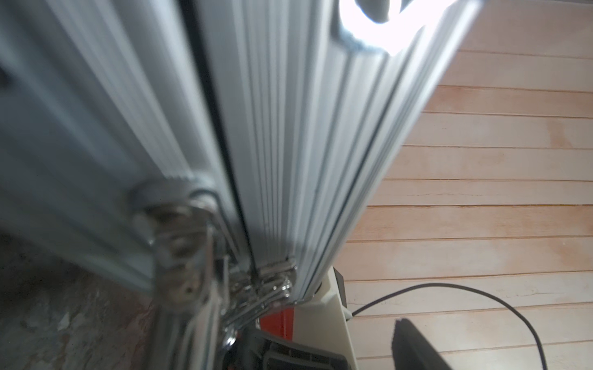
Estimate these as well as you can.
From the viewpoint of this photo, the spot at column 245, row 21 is 3.8 cm away.
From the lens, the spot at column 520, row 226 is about 56.6 cm away.
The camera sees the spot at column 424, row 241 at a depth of 54.7 cm.
